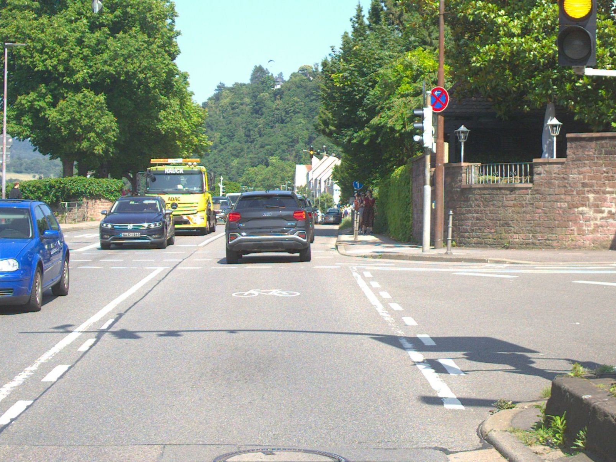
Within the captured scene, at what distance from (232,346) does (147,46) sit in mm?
68555

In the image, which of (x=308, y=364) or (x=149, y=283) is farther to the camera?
(x=149, y=283)

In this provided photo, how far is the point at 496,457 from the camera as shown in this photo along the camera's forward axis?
7.74 m

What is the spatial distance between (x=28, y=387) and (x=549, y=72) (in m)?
22.3

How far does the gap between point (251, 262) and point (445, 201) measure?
7141 millimetres

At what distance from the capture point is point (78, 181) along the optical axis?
70556 millimetres

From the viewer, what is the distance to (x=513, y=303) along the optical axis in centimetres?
1721

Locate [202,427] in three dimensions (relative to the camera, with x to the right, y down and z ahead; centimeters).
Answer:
(-68, 127, 857)

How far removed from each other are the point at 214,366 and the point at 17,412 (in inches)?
100

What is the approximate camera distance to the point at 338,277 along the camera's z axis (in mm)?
21701

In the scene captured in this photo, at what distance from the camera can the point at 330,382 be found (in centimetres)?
1032

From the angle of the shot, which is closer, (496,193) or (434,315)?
(434,315)

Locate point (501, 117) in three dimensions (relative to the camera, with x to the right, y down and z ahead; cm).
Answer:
(526, -307, 3598)

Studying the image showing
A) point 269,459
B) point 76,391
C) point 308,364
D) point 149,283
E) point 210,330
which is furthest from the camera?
point 149,283

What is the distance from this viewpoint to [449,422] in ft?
29.1

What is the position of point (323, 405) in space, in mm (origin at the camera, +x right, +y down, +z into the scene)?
(107, 1223, 9313)

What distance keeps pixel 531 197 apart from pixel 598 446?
2261cm

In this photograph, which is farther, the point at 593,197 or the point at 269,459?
the point at 593,197

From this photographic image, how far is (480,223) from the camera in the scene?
3079 cm

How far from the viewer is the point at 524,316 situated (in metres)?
15.6

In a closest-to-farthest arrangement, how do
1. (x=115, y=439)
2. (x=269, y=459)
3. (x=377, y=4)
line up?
1. (x=269, y=459)
2. (x=115, y=439)
3. (x=377, y=4)

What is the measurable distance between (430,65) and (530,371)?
3546 centimetres

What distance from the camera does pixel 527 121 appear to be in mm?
35959
